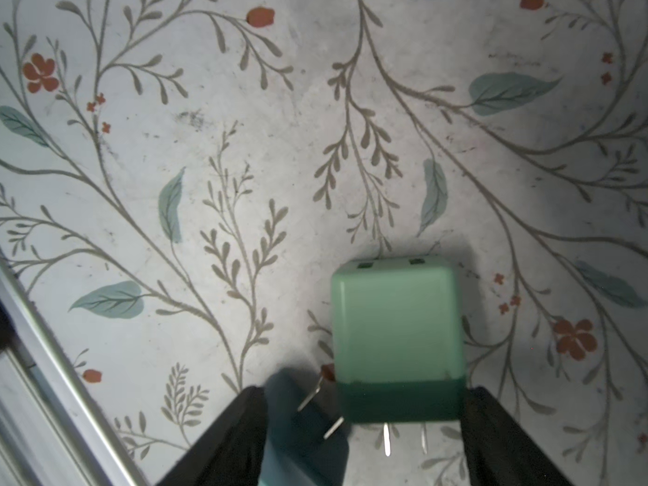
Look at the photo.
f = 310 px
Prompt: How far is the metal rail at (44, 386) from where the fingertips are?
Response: approx. 14.8 cm

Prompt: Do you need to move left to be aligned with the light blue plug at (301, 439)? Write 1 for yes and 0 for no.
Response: 1

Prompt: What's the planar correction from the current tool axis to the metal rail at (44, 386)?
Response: 14.1 cm left, then 3.1 cm down

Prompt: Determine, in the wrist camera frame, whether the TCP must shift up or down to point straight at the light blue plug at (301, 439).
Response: down

